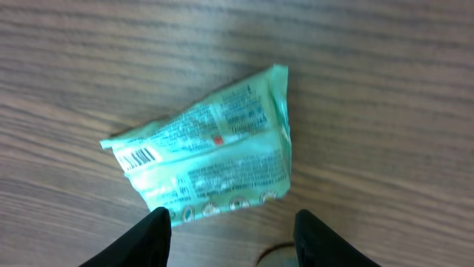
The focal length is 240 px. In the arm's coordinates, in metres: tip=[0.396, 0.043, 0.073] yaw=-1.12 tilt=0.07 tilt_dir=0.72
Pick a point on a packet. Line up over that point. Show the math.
Packet: at (204, 160)
Where the gripper would land: (236, 158)
Offset right in the picture ≈ -0.020 m
Offset up in the picture ≈ -0.002 m
Picture right, in the arm's axes = (cos(yaw), sin(yaw)) = (cos(-1.12), sin(-1.12)) = (0.436, -0.900)
Picture up, in the arm's axes = (-sin(yaw), cos(yaw)) = (0.900, 0.436)
Move = offset right · picture right + offset up · picture up = -0.020 · (0.436, -0.900) + (-0.002) · (0.900, 0.436) = (-0.011, 0.017) m
Goal = tip + move = (0.396, 0.043) + (-0.011, 0.017) = (0.385, 0.060) m
Length of the move = √((-0.011)² + 0.017²) = 0.02025 m
Lined up already (within 0.02 m)? 0.02025 ≥ 0.02, so no
